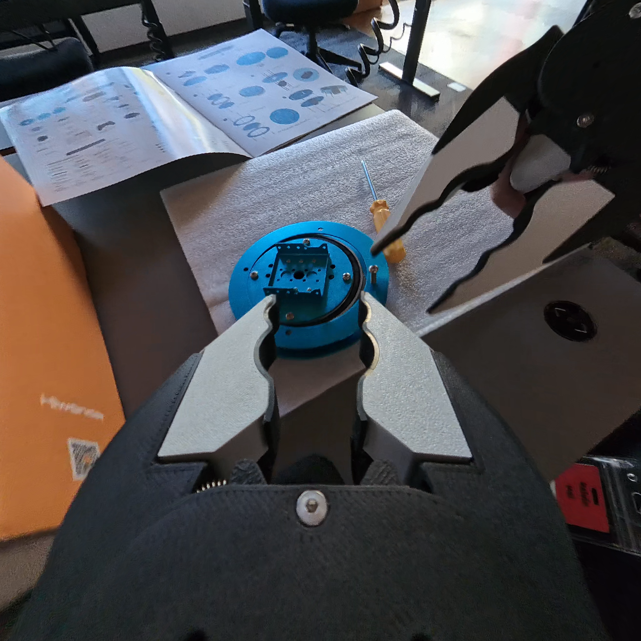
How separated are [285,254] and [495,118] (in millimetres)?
150

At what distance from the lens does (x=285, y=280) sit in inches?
7.98

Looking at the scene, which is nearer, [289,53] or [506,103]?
[506,103]

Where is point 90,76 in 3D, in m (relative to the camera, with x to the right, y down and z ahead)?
(-0.317, -0.336, 0.371)

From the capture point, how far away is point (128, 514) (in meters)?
0.053

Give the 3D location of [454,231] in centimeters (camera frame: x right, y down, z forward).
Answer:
(12.4, -8.2, 24.8)

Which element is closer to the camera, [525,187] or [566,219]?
[566,219]

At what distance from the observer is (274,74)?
413mm

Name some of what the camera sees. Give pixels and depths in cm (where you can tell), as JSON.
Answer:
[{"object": "blue round metal disc", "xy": [242, 291], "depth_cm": 20.3}, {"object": "yellow-handled screwdriver", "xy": [381, 211]}, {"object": "office chair", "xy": [305, 20], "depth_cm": 141.5}, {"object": "orange box", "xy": [41, 347], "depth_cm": 14.1}, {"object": "open booklet", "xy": [173, 104], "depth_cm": 34.1}, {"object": "white foam sheet", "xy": [294, 194], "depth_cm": 28.2}]

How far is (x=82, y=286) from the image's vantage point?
8.76 inches

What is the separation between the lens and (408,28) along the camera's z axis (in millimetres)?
2244

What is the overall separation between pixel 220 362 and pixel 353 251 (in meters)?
0.151

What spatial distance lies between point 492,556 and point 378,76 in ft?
8.451

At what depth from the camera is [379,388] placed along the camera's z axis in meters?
0.079

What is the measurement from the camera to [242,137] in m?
0.336

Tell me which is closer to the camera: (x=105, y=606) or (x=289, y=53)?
(x=105, y=606)

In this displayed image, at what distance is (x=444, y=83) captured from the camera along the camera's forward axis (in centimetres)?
183.4

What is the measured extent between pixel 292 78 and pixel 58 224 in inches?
14.89
